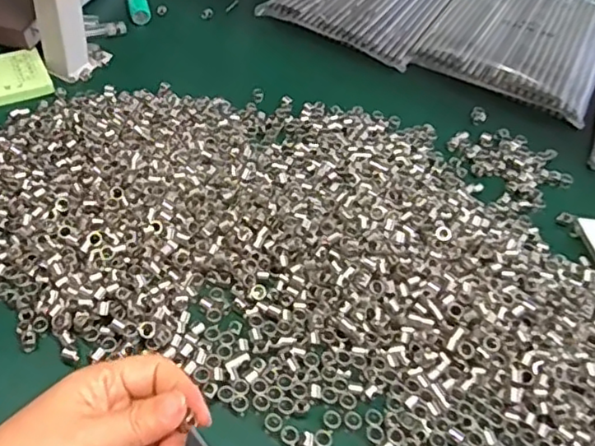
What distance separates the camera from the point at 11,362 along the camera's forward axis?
1.224 feet

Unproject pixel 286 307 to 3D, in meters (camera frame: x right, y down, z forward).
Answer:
(-0.008, 0.057, 0.422)

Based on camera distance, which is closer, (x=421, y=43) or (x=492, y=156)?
(x=492, y=156)

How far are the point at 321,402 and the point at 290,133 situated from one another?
0.849ft

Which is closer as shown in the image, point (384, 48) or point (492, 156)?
point (492, 156)

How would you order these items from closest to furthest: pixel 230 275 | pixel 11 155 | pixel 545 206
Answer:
pixel 230 275 < pixel 11 155 < pixel 545 206

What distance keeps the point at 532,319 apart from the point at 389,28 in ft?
1.29

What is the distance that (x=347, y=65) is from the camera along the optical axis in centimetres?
66.4

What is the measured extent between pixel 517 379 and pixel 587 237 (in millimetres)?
166

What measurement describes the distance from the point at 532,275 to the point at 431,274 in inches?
3.09

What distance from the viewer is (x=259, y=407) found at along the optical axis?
1.225 feet

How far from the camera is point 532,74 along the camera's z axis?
2.183 feet

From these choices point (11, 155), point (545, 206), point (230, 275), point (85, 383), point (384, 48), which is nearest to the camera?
point (85, 383)

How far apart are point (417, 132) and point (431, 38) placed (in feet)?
0.55

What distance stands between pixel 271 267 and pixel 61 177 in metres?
0.18

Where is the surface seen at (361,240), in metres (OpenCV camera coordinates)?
(0.046, 0.012, 0.448)

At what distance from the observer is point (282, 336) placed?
1.333 ft

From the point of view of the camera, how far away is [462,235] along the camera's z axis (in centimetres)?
47.1

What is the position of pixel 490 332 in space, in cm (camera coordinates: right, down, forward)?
(12.6, 7.1, 41.6)

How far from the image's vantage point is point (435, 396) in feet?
1.29

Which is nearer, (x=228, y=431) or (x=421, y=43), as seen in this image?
(x=228, y=431)

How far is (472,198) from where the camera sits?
1.715 ft

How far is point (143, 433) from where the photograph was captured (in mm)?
288
